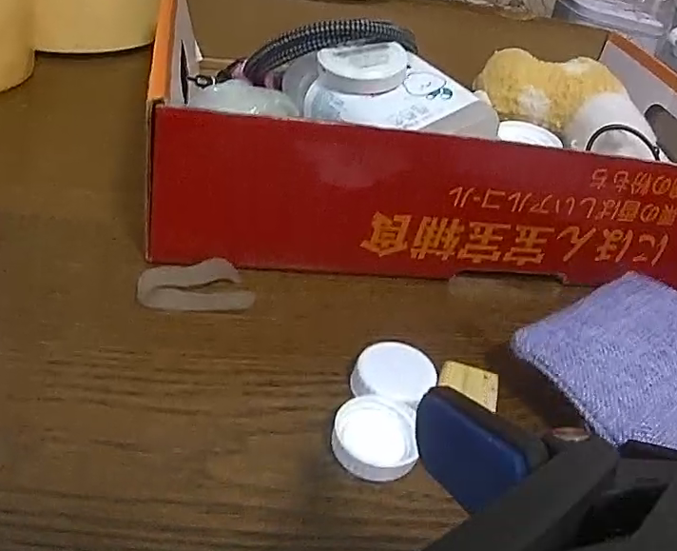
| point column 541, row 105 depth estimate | 426 mm. |
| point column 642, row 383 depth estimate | 238 mm. |
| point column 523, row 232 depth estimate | 301 mm. |
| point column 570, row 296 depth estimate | 321 mm. |
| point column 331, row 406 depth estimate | 242 mm. |
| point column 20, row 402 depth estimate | 213 mm. |
